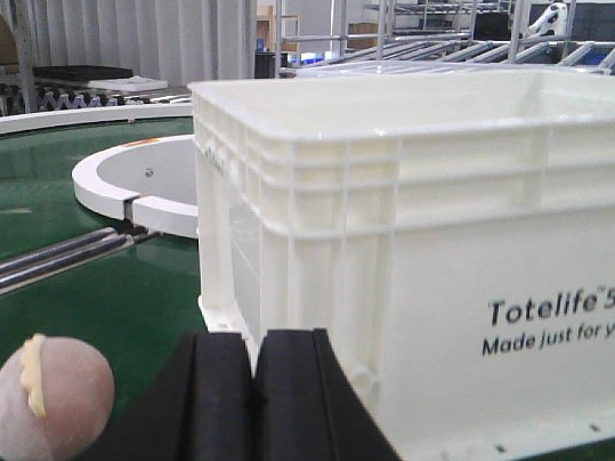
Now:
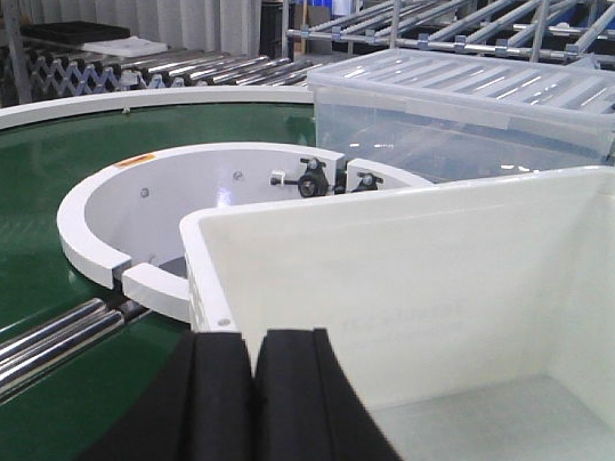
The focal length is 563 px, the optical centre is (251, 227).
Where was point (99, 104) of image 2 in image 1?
[105, 114]
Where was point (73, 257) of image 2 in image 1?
[86, 196]
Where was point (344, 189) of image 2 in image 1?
hidden
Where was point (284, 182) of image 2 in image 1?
hidden
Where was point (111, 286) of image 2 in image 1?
[121, 217]
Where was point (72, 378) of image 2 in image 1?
[89, 270]
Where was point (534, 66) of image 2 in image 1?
[500, 67]
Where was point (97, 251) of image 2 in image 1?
[109, 190]
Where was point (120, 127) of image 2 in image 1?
[126, 133]
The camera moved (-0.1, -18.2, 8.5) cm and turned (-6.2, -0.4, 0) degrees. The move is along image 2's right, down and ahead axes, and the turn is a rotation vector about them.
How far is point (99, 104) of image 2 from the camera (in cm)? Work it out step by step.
Match in image 1: (105, 114)
Lens distortion: small
Without the rotation = (105, 114) rotated by (6.2, 0.4, 0) degrees = (105, 49)
Shift in y = 49 − 104 = -55 px
Pixels from centre = 49 − 227 = -178 px
Depth = (focal length × move down − pixels from centre × move ahead) ÷ shift = (563 × (-18.2) − (-178) × 8.5) ÷ (-55) = (-10246.6 − (-1513)) ÷ (-55) = -8733.6 ÷ (-55) = 158.8 cm
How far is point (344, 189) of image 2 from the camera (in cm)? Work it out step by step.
Match in image 1: hidden, so can't triangulate
Estimated depth ≈ 111.2 cm
